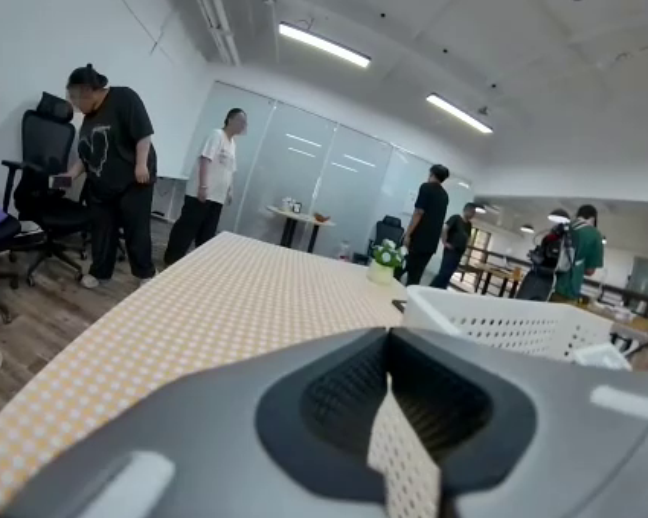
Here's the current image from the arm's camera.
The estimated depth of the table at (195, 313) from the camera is 0.4 m.
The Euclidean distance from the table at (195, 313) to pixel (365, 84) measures 4.2 m.
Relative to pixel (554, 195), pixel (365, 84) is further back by 0.9 m.
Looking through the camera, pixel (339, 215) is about 3.7 m away.
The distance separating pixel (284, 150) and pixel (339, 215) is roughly 1.4 m.
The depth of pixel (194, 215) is 2.0 m.
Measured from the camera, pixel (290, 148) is 3.4 m away.
